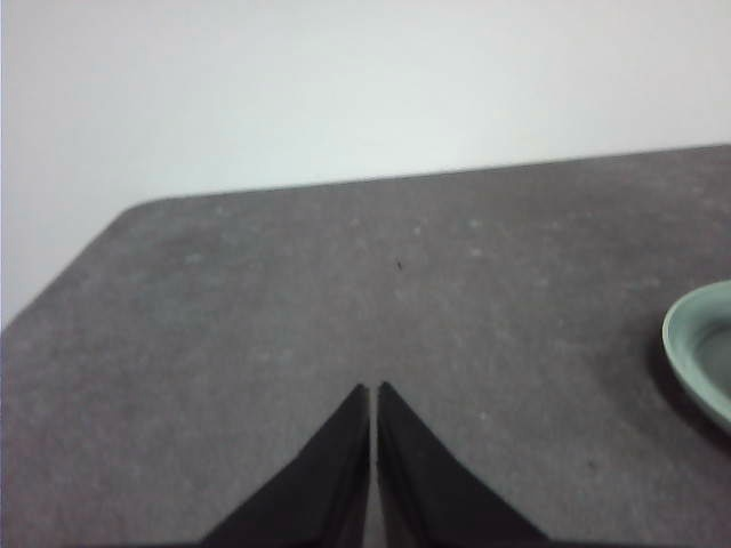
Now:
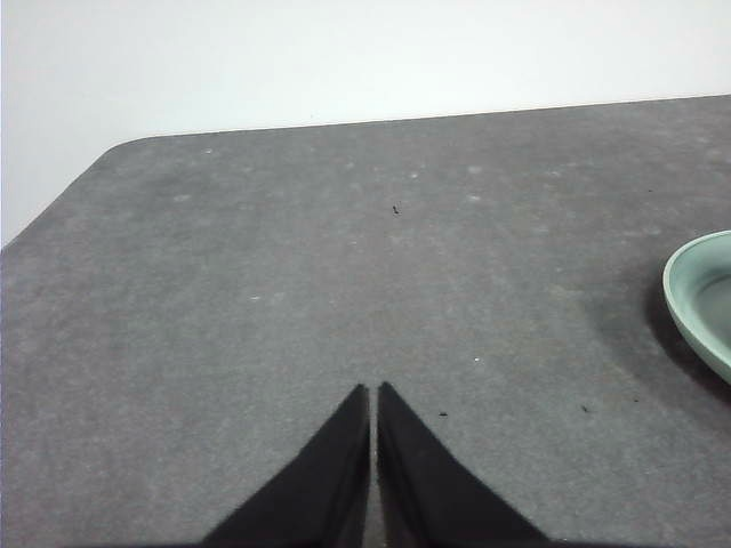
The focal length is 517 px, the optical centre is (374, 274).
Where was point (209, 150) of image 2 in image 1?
[219, 210]
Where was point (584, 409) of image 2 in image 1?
[590, 464]
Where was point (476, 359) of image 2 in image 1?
[483, 415]
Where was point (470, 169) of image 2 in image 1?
[471, 223]
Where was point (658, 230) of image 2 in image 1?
[657, 281]
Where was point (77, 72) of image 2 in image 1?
[94, 140]
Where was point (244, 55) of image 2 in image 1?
[254, 121]
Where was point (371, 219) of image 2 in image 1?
[377, 275]
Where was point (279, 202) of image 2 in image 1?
[287, 260]
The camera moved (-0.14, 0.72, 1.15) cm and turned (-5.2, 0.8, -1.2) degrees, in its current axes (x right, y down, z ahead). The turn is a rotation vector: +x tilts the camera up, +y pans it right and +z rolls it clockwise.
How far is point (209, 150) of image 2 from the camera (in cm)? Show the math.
Same point in image 1: (219, 210)
Lens distortion: small
Without the rotation = (219, 210) rotated by (5.2, -0.8, 1.2) degrees = (210, 158)
Disparity in y = 158 - 150 = 8 px, too small to triangulate
Estimated depth ≈ 63.5 cm
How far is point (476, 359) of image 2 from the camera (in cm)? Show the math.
Same point in image 1: (483, 415)
Lens distortion: small
Without the rotation = (483, 415) rotated by (5.2, -0.8, 1.2) degrees = (471, 367)
Disparity in y = 367 - 359 = 8 px, too small to triangulate
Estimated depth ≈ 30.2 cm
